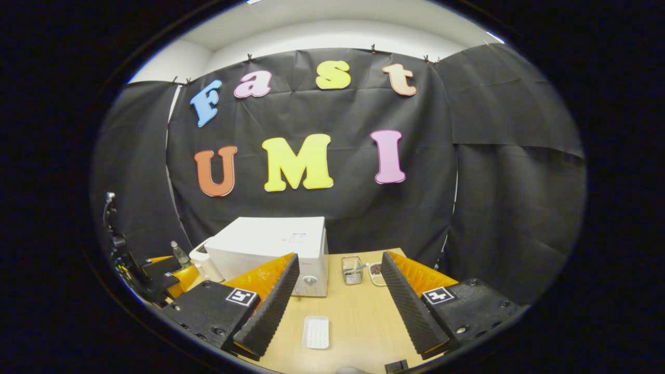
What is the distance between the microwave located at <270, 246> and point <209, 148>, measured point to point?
31.6 in
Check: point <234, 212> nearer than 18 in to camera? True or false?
false
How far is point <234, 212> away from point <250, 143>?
18.3 in
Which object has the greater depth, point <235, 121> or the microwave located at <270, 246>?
point <235, 121>
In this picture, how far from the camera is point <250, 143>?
31.0 in
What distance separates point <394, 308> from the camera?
15.9 in
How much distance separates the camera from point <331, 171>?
34.1 in
